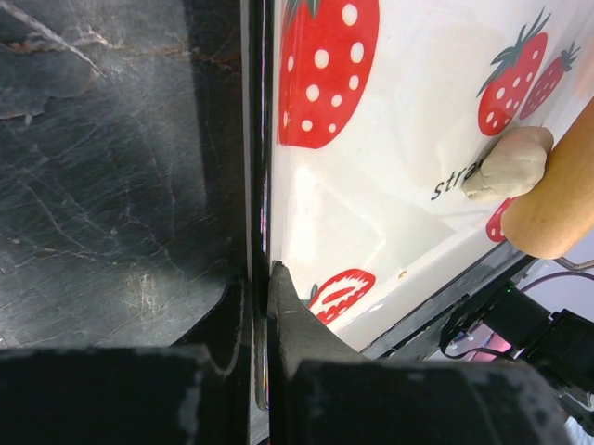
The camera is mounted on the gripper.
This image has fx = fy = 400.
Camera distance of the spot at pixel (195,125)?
Somewhere near 9.8 centimetres.
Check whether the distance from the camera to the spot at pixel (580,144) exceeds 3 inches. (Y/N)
Y.
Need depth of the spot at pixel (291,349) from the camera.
Its depth is about 7.6 centimetres.
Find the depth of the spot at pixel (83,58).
7.3 centimetres from the camera.
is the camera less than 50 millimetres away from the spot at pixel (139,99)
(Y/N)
N.
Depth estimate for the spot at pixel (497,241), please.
Estimated at 38.9 centimetres.
